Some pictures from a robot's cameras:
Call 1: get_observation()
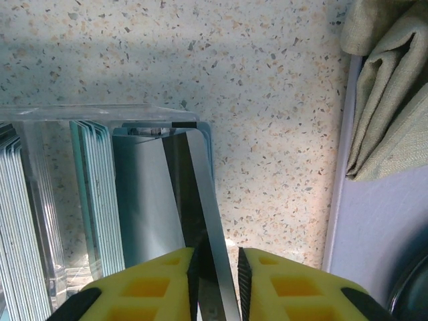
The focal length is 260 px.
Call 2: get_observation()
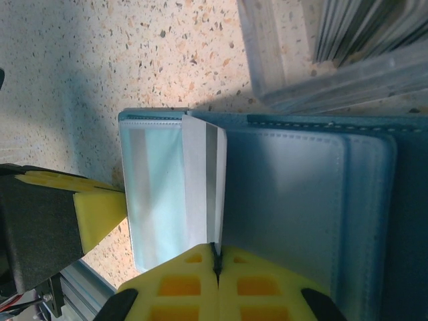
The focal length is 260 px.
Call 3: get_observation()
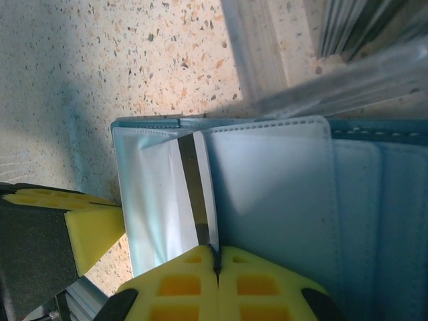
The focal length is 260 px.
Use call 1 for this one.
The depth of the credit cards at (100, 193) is 9.4 centimetres.
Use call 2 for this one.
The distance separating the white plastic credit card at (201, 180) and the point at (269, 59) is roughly 5.2 centimetres.
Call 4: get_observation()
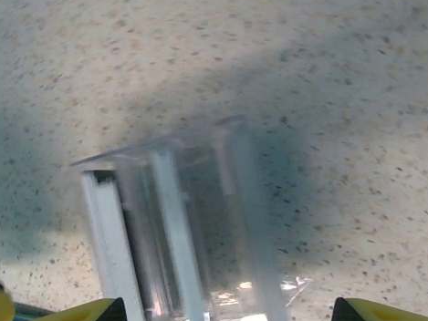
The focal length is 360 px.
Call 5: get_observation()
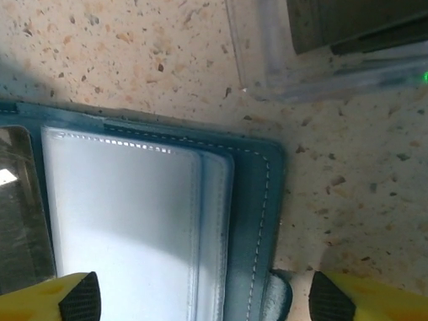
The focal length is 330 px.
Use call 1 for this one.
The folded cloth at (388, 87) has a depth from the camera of 13.1 centimetres.
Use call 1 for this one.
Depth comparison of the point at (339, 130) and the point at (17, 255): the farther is the point at (339, 130).
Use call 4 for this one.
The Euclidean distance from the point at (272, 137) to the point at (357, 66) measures 5.3 centimetres.
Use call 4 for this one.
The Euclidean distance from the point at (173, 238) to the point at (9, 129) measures 17.2 centimetres.
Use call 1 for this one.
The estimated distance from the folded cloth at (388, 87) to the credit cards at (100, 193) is 14.3 centimetres.
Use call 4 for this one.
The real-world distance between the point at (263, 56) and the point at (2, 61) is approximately 18.0 centimetres.
